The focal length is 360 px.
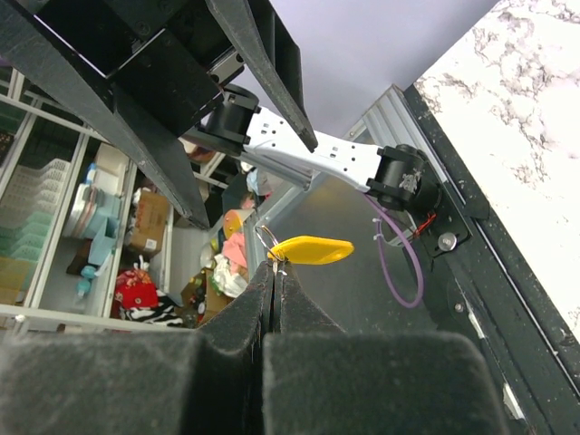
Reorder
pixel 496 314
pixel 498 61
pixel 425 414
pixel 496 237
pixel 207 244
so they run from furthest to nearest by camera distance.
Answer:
pixel 207 244 > pixel 498 61 > pixel 496 237 > pixel 496 314 > pixel 425 414

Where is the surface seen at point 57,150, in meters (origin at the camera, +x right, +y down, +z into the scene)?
(-1.619, -0.473, 2.426)

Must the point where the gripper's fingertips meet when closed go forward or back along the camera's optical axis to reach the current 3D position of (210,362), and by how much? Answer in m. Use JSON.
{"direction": "back", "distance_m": 0.107}

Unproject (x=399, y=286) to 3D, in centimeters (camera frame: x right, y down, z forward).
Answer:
(18.0, 11.4, 60.0)

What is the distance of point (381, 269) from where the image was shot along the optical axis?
2.101ft

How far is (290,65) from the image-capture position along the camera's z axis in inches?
7.24

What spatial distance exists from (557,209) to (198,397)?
0.54 meters

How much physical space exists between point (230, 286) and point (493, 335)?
1.74 m

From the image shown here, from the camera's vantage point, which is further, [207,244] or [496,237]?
[207,244]

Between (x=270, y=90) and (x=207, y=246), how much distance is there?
107.49 inches

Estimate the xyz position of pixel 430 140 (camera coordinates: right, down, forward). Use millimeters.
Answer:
(256, -146, 659)

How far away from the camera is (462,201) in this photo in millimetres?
564

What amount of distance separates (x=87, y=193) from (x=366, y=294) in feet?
6.57

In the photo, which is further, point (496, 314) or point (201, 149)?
point (201, 149)

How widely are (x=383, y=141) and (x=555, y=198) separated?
0.35m

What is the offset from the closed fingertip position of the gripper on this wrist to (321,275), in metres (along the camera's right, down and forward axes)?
(0.068, 0.099, 0.615)

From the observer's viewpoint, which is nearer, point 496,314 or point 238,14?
point 238,14

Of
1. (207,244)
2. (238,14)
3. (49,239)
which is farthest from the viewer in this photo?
(207,244)

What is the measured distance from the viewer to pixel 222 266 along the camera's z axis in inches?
85.03

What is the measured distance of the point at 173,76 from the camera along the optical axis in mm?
185

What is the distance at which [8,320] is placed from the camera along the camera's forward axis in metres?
1.65

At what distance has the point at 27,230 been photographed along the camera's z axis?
187.9 cm

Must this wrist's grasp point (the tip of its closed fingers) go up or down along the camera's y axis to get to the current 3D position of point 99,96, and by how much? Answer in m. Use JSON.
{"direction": "up", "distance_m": 0.072}

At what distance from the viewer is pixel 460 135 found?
594mm

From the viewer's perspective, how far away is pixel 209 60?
0.19 meters

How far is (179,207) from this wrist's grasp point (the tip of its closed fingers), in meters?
0.05

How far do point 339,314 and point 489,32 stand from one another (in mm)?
570
